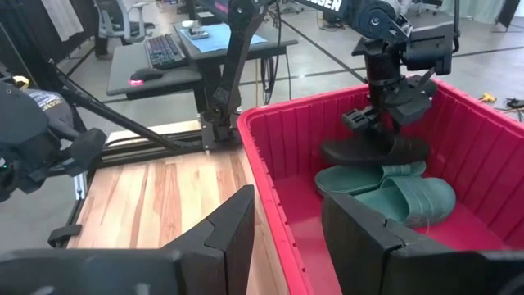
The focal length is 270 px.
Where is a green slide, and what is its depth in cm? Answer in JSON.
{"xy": [341, 179], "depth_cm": 60.9}
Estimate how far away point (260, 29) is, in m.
1.26
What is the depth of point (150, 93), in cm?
101.0
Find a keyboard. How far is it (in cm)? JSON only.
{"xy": [166, 56], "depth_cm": 114.6}
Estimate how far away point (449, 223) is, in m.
0.52
